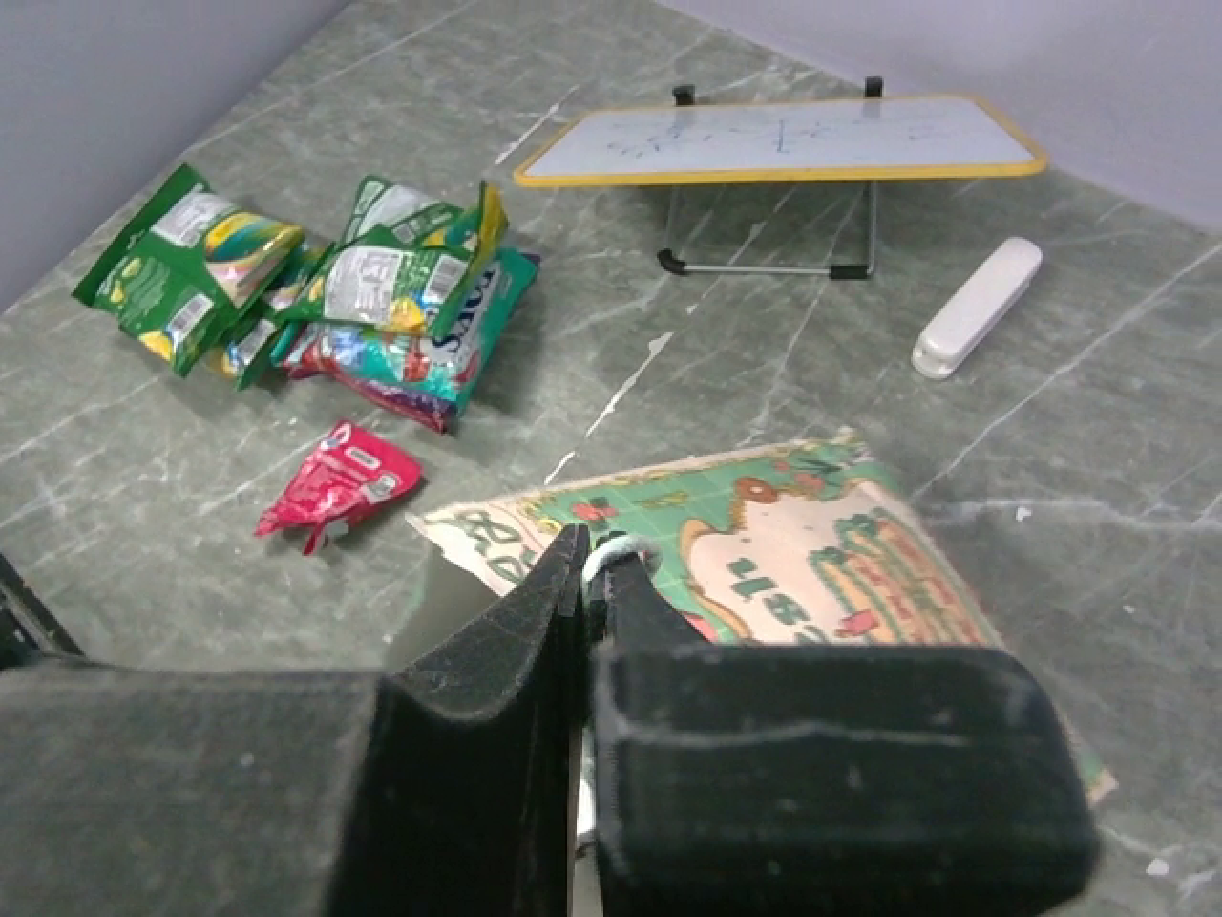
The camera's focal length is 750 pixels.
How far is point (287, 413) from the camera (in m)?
0.566
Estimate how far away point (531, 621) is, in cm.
9.9
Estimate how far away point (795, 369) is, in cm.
51.9
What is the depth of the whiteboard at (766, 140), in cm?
47.1
